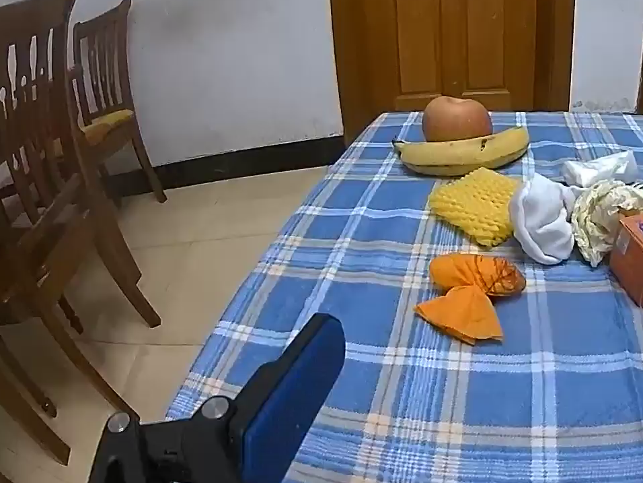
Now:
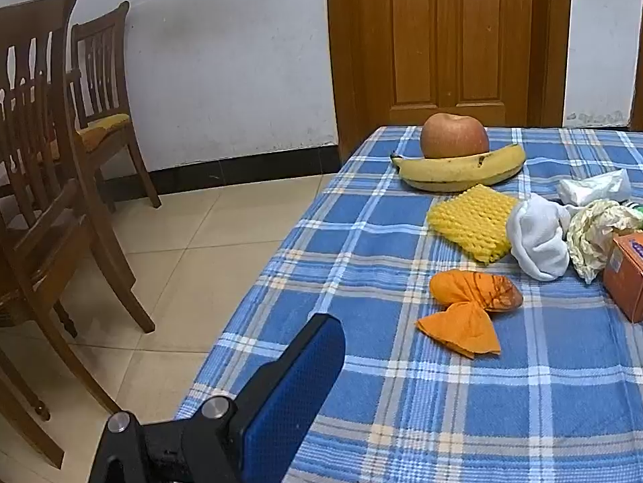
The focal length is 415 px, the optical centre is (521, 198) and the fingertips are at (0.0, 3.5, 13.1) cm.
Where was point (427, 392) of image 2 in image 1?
[426, 380]
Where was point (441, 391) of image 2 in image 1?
[440, 379]
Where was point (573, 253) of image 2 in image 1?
[578, 235]
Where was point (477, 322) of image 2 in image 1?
[478, 306]
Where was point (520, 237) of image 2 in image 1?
[523, 219]
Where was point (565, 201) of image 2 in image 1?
[570, 182]
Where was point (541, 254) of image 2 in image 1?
[545, 236]
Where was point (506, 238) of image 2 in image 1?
[508, 221]
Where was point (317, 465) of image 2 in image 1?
[311, 455]
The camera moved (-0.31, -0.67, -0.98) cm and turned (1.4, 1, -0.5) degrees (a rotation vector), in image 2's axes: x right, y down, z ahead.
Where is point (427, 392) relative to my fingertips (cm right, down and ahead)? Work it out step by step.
In image 1: (426, 380)
Lens distortion: large, but it has little effect on this depth
With the camera's turn undone = (426, 380) rotated by (-1.4, -1, 0.5) degrees = (416, 392)
Disparity in x = 416 - 427 = -11 px
Pixels from centre = 416 - 521 = -105 px
Depth = (focal length * move right - pixels from centre * move ahead) / disparity = (415 * (-0.31) - (-105) * (-0.98)) / (-11) = (-128.65 - 102.9) / (-11) = -231.55 / (-11) = 21.1 cm
Right of the camera ~ -5.3 cm
Down from the camera ~ 10.9 cm
From the fingertips = (right, down, depth) - fingertips = (-5.3, 10.9, 21.1) - (0.0, 3.5, 13.1) = (-5.3, 7.4, 8.0) cm
Between the fingers? no
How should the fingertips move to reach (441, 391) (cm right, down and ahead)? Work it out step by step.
In image 1: (440, 379)
Lens distortion: too large to triangulate
Depth by eye ~ 21.6 cm
Right of the camera ~ -4.6 cm
Down from the camera ~ 11.0 cm
From the fingertips = (right, down, depth) - fingertips = (-4.6, 11.0, 21.6) - (0.0, 3.5, 13.1) = (-4.6, 7.5, 8.5) cm
Between the fingers? no
